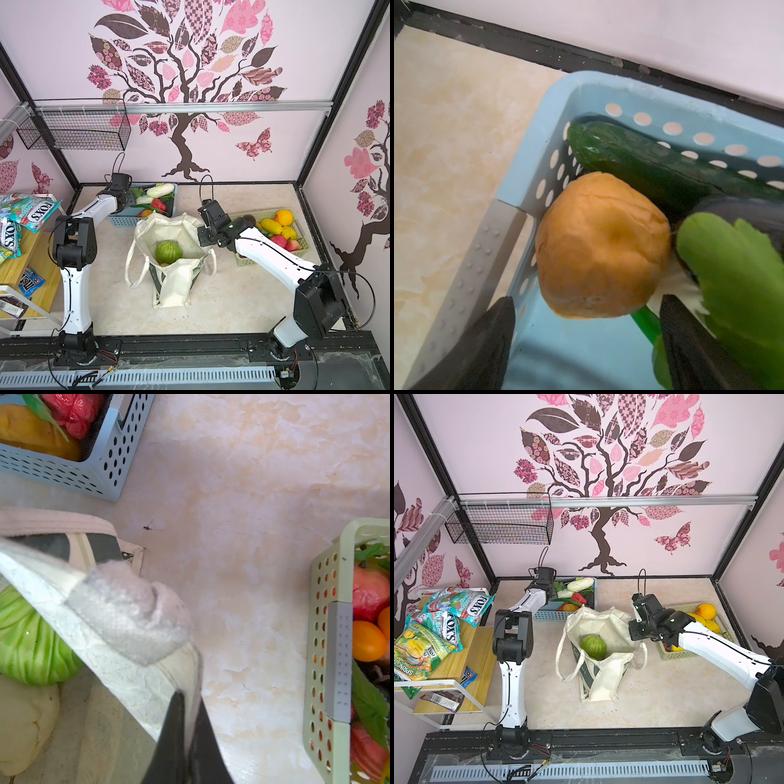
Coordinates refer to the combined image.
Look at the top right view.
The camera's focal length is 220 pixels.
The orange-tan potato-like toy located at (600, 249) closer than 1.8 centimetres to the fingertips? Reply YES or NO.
NO.
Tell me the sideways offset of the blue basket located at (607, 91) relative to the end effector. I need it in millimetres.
11 millimetres to the right, approximately.
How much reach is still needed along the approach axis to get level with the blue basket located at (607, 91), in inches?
1.8 inches.
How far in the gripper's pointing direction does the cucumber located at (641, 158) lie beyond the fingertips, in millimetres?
About 34 millimetres, forward only.
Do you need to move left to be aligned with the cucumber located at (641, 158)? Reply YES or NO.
NO.
